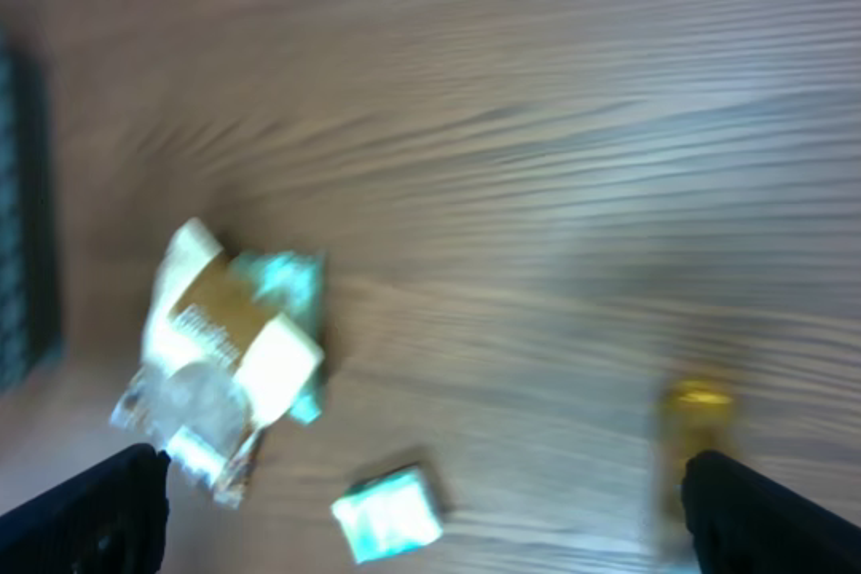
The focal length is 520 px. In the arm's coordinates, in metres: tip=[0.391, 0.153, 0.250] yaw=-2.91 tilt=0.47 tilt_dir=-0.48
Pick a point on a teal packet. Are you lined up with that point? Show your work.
Teal packet: at (385, 511)
Where the gripper would land: (586, 293)
Error right in the picture: about -0.135 m
Error up in the picture: about -0.167 m
Picture right, in the arm's axes = (cos(yaw), sin(yaw)) = (cos(-2.91), sin(-2.91)) = (-0.973, -0.230)
Picture up, in the arm's axes = (-sin(yaw), cos(yaw)) = (0.230, -0.973)
Move = error right * picture right + error up * picture up = -0.135 * (-0.973, -0.230) + (-0.167) * (0.230, -0.973) = (0.093, 0.194) m
New position = tip + move = (0.391, 0.153) + (0.093, 0.194) = (0.484, 0.347) m
Distance to move = sqrt(0.093^2 + 0.194^2) = 0.215 m
Lined up (within 0.02 m)? 0.215 >= 0.02, so no
